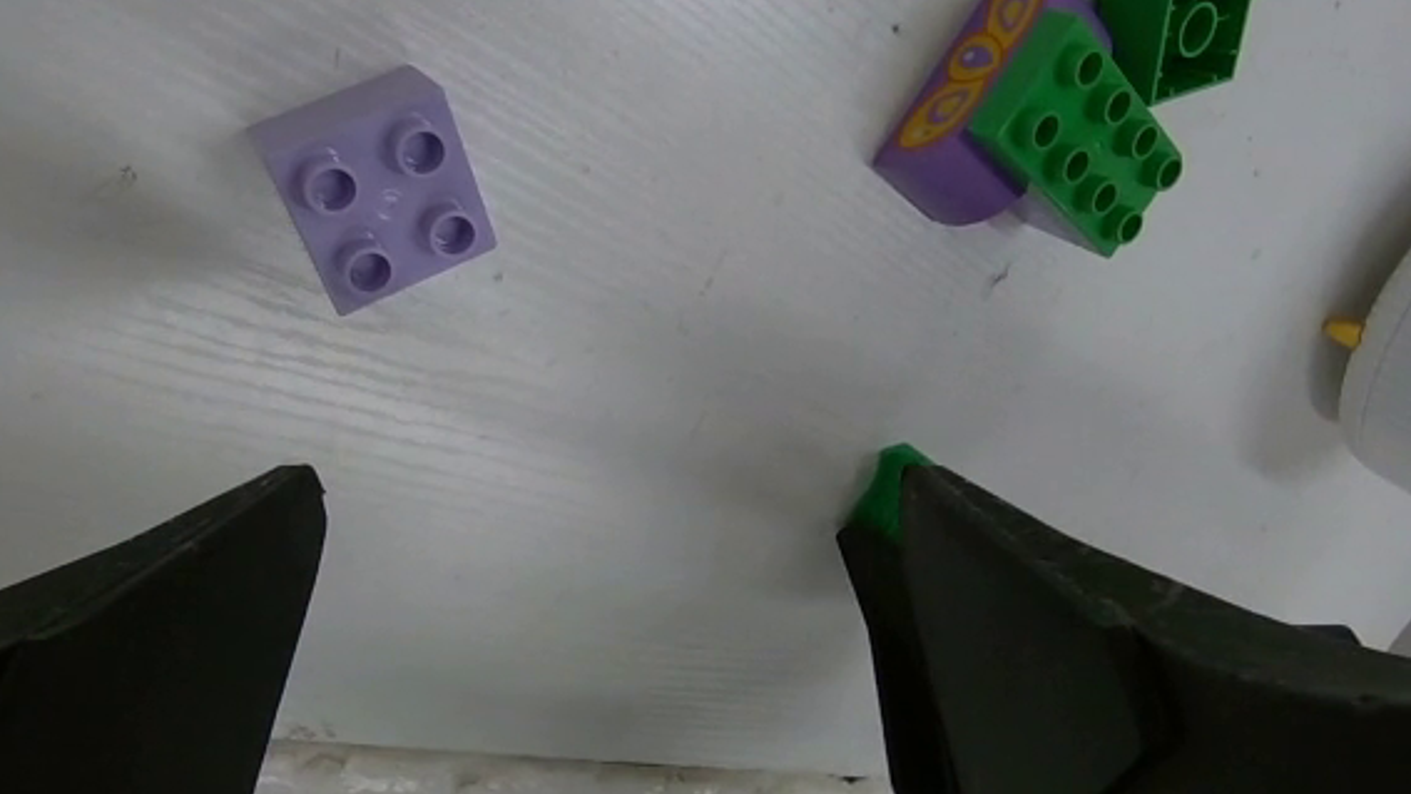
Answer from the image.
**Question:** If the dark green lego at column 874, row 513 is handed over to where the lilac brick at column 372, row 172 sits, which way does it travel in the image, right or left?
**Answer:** Left.

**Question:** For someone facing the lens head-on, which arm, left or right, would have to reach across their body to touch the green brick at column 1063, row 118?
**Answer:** Right.

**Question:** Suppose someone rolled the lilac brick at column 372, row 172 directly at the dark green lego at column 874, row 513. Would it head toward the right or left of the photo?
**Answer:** Right.

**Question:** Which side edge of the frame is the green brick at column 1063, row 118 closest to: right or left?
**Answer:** Right.

